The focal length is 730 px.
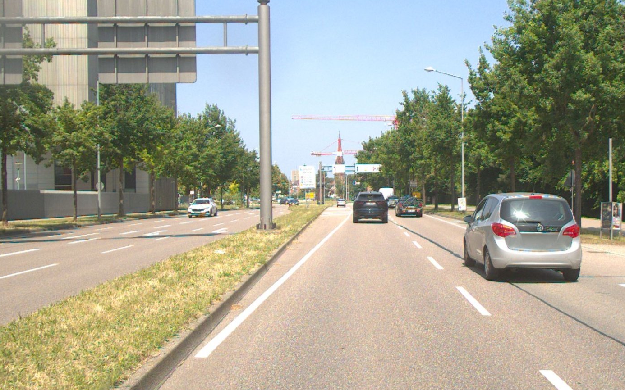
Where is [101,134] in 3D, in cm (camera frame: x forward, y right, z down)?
(4775, -1345, -372)

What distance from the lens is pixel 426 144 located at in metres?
57.3

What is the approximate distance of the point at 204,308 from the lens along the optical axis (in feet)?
27.9

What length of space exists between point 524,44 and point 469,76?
10090mm

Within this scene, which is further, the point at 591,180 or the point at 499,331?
the point at 591,180

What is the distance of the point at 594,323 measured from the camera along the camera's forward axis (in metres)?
8.67

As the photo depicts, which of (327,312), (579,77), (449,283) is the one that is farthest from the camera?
(579,77)

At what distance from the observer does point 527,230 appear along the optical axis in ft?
40.6

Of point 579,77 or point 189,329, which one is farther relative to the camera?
point 579,77

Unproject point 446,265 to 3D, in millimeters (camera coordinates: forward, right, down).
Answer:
(15966, 2962, 1489)

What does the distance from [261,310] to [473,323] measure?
2.81 m

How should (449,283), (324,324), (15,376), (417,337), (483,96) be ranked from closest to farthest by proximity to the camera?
(15,376), (417,337), (324,324), (449,283), (483,96)

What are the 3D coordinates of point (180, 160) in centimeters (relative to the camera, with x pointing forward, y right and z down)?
(7093, -1263, -313)

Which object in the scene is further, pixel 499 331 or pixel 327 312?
pixel 327 312

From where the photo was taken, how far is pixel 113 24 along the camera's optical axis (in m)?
25.1

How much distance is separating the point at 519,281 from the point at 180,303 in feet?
22.4

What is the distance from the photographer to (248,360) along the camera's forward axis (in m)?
6.84

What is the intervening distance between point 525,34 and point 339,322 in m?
19.5

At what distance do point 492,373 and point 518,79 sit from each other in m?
20.9

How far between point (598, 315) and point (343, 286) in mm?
4428

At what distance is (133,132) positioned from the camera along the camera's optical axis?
55.6m

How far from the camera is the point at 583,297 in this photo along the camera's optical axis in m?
11.0

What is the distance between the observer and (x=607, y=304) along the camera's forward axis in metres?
10.3
